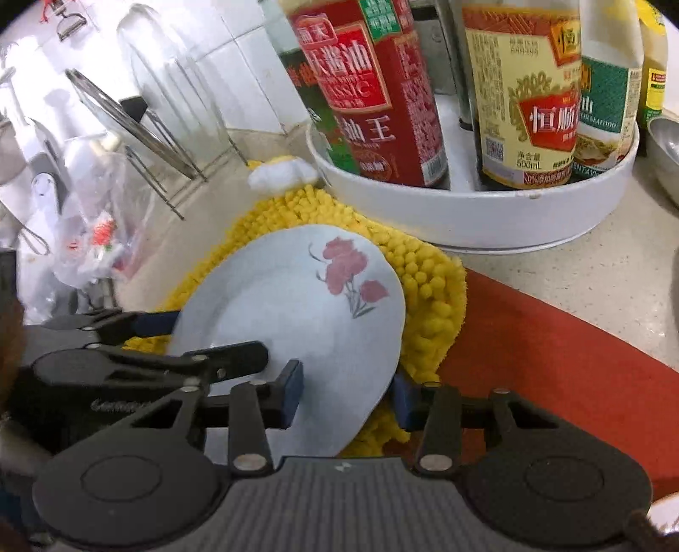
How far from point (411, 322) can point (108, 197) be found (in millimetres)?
383

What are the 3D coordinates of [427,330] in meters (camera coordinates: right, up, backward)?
(0.046, -0.019, -0.162)

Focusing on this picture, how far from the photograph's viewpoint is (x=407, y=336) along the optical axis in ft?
0.540

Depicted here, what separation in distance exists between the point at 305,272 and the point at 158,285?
225 mm

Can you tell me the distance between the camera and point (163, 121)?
31.4 centimetres

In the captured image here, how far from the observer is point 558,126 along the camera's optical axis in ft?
0.356

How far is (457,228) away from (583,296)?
0.093 m

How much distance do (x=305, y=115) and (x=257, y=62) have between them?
87 mm

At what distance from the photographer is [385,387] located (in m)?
0.120

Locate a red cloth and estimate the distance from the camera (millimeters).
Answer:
[551, 339], 146 millimeters

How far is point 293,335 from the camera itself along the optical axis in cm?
16.7

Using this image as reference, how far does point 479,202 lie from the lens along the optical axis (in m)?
0.150

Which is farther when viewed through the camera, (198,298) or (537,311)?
(198,298)

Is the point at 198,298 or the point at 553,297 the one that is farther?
the point at 198,298

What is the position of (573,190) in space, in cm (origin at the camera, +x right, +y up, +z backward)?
(12.3, 5.5, -12.7)

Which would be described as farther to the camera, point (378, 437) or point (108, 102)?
point (108, 102)

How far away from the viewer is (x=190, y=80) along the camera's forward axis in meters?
0.289

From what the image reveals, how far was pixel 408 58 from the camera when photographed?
119 millimetres
